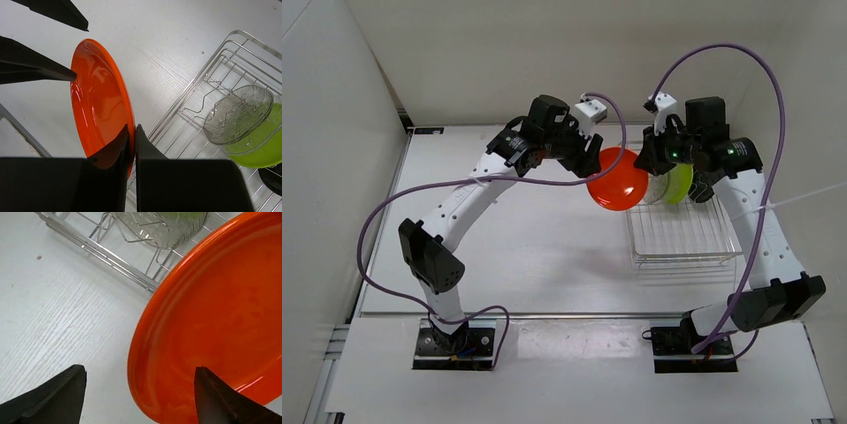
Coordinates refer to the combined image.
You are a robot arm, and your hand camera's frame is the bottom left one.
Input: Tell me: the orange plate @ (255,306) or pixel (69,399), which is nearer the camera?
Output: pixel (69,399)
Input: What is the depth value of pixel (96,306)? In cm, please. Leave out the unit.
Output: 44.2
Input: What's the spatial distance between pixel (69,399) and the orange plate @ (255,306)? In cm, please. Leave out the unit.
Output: 12.3
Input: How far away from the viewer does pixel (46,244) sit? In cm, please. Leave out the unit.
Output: 45.3
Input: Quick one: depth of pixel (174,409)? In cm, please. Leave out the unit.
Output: 18.8
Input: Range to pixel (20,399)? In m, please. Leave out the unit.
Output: 0.099
